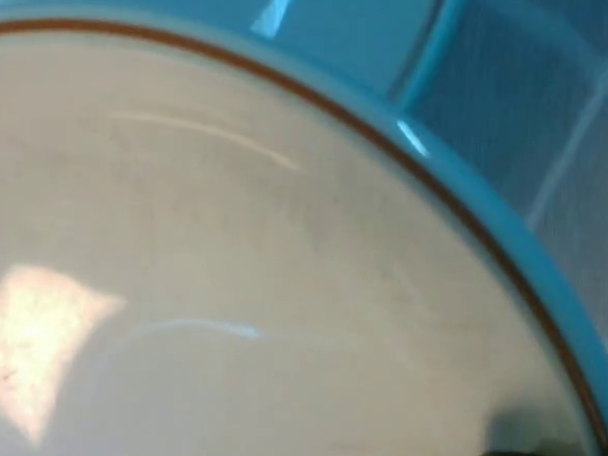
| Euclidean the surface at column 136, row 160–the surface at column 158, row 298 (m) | 0.018 |
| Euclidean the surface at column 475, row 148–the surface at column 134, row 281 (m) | 0.121 |
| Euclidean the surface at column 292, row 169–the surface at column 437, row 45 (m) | 0.106 |
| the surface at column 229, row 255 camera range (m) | 0.116 |
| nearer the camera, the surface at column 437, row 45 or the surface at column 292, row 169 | surface at column 292, row 169 |
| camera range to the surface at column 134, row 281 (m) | 0.120 |
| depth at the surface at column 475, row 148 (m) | 0.222 |
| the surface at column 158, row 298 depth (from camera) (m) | 0.120 |
